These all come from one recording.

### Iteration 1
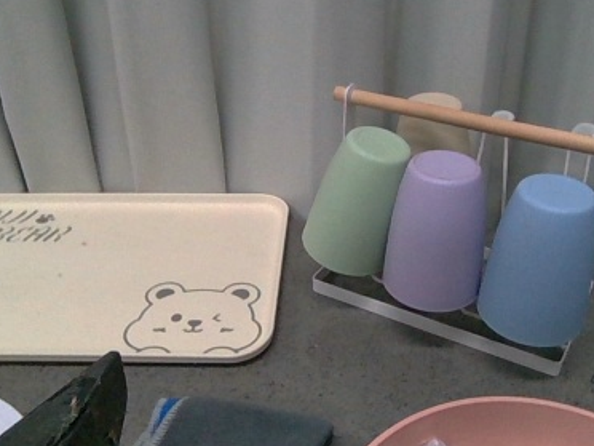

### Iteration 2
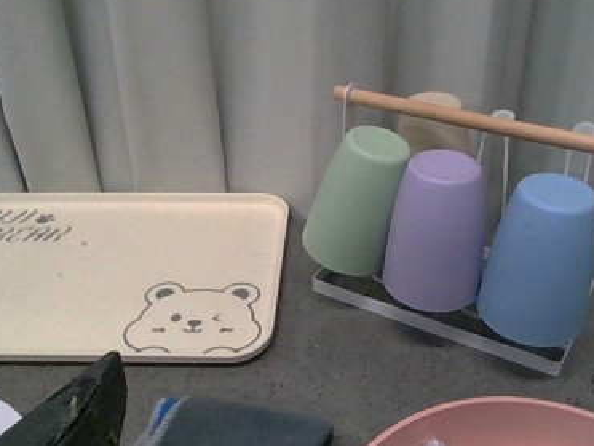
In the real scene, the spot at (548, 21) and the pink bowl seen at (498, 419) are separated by 44.1 cm, point to point.
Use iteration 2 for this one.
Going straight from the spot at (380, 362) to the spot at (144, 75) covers 36.4 cm.
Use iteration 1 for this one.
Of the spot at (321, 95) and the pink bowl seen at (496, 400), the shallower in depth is the pink bowl seen at (496, 400).
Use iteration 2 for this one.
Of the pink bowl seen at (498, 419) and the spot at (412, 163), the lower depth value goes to the pink bowl seen at (498, 419).
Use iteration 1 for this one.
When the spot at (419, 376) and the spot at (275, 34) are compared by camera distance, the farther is the spot at (275, 34).
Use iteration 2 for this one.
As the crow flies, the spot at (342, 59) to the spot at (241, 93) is 11.7 cm.
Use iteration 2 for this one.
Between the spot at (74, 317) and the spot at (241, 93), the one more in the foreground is the spot at (74, 317).
